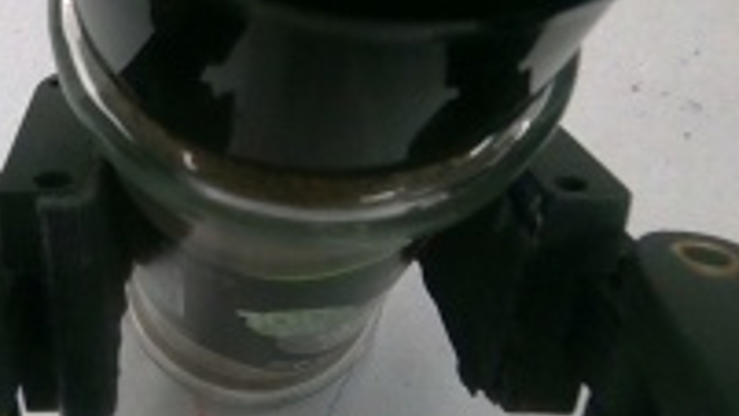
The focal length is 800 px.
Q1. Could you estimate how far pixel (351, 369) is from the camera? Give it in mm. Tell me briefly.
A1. The estimated depth of pixel (351, 369) from the camera is 132 mm.

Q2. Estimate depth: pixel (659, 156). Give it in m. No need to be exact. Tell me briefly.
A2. The z-distance from the camera to pixel (659, 156) is 0.16 m.

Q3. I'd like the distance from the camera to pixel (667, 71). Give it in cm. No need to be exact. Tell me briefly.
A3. From the viewpoint of this photo, pixel (667, 71) is 17 cm away.

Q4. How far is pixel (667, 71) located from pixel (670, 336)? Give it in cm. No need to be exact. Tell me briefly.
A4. Straight-line distance, pixel (667, 71) to pixel (670, 336): 12 cm.

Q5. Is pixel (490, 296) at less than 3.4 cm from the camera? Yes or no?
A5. no

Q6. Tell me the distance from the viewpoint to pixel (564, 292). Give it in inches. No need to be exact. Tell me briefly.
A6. Seen from the camera, pixel (564, 292) lies at a depth of 3 in.

